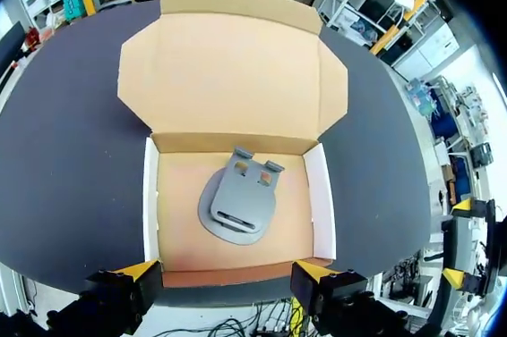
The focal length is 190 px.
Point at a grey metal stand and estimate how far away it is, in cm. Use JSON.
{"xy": [239, 205], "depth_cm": 19.0}
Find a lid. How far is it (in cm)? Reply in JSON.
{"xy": [230, 75], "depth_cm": 16.2}
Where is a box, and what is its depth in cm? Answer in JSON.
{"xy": [179, 220], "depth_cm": 19.9}
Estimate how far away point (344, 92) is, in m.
0.17
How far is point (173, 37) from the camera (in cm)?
13.6
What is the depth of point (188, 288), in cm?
19.0
